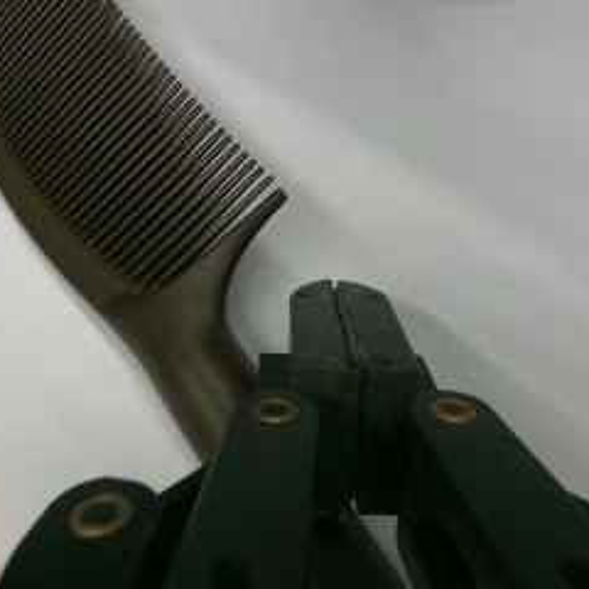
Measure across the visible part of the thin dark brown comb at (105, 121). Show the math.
Real span ≈ 3.9 cm
Opposite edges: (28, 192), (165, 68)
Apparent span = √((165 − 28)² + (192 − 68)²) = 185 px
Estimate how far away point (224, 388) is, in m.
0.088
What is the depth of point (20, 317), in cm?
12.3
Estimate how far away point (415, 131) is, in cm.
12.5
